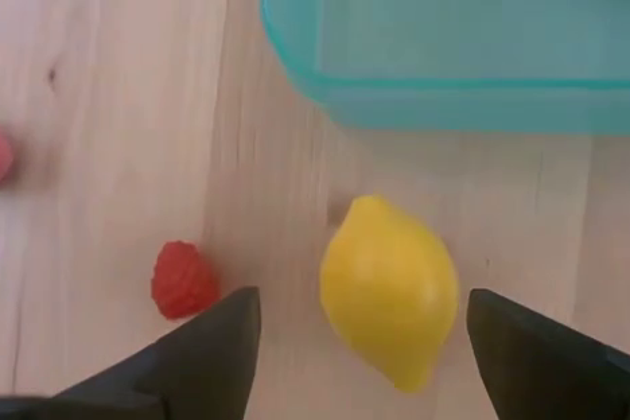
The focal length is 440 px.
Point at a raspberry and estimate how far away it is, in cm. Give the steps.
Pixel: (185, 279)
Edges: (151, 290), (213, 265)
Size in pixels = sqrt((213 - 151)^2 + (290 - 265)^2) = 67 px
Actual size: about 2.2 cm
Distance = focal length * actual size / size in pixels = 440 * 2.2 / 67 = 14.4 cm
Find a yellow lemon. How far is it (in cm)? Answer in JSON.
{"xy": [389, 290], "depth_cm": 12.3}
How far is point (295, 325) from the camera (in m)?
0.16
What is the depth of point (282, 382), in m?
0.16
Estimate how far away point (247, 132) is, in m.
0.17
